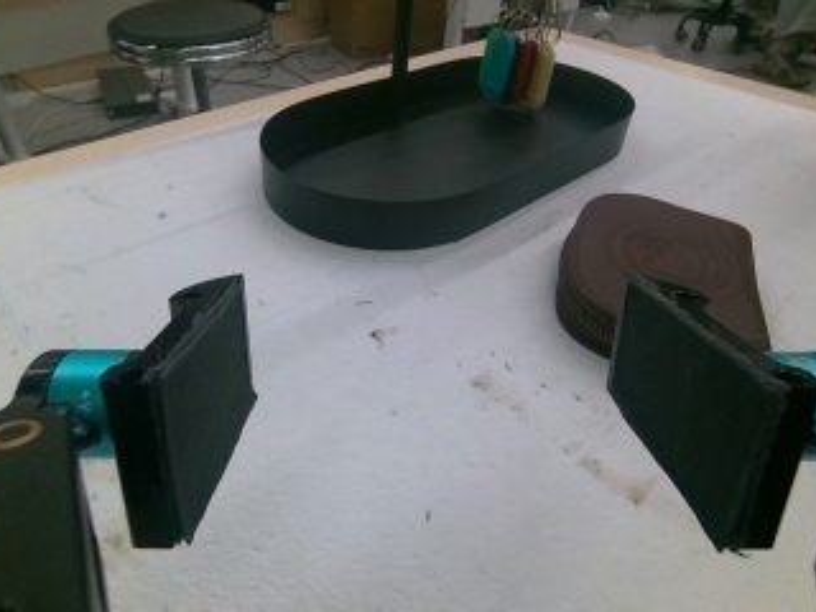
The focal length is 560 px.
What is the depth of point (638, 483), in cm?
19.6
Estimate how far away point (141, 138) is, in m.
0.397
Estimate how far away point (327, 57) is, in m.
2.548
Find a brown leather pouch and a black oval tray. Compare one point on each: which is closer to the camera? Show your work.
Brown leather pouch: at (669, 263), depth ≈ 25.1 cm
Black oval tray: at (416, 210), depth ≈ 28.3 cm
Compare the depths: 25.1 < 28.3
Answer: brown leather pouch
